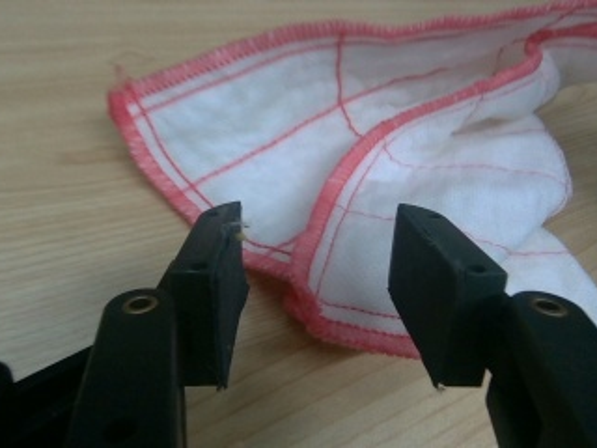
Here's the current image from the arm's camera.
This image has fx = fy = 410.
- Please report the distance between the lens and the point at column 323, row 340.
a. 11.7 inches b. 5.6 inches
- b
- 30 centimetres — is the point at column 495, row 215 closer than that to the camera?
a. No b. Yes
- b
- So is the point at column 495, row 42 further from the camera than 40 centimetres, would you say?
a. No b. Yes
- a
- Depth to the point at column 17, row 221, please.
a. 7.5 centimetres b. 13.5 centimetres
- b
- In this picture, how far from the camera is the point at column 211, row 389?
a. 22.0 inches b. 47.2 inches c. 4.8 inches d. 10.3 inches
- c
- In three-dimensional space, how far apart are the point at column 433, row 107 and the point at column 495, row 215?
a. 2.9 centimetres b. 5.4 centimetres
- b
